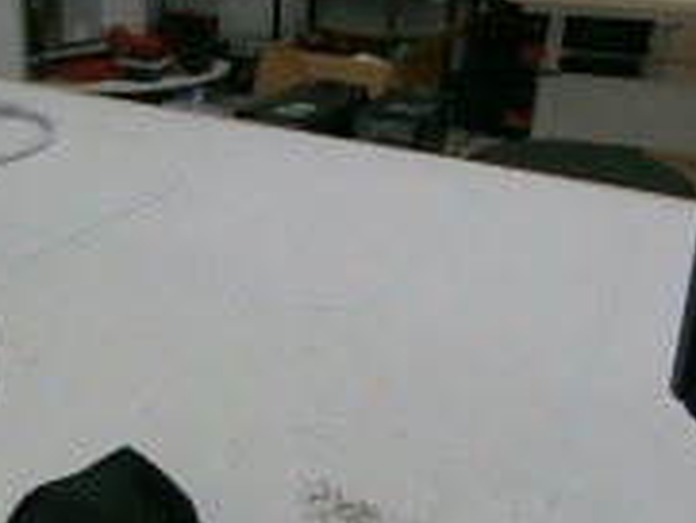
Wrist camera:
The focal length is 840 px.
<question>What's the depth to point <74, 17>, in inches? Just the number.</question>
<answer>117.9</answer>
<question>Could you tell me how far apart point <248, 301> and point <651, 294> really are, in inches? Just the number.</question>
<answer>5.9</answer>
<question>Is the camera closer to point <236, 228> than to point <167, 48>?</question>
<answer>Yes</answer>
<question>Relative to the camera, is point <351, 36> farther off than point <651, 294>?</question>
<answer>Yes</answer>
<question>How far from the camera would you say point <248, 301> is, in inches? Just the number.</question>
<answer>11.7</answer>
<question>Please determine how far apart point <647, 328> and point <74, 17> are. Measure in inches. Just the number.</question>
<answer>120.7</answer>
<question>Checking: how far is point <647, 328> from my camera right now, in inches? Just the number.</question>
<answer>11.9</answer>
